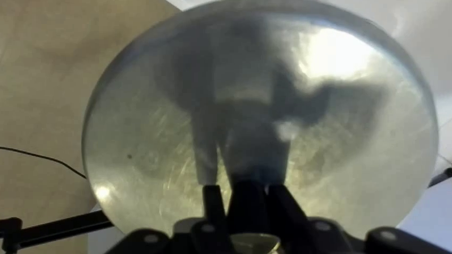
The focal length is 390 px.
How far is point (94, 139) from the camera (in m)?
0.164
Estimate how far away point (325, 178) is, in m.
0.162
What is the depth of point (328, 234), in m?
0.123
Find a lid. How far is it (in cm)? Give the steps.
Pixel: (259, 113)
Opposite edges: (85, 111), (436, 119)
Size in pixels = sqrt((436 - 85)**2 + (119 - 111)**2) = 351 px
Physical size ~ 13.5 cm
Depth = focal length * physical size / size in pixels = 390 * 13.5 / 351 = 15.0 cm
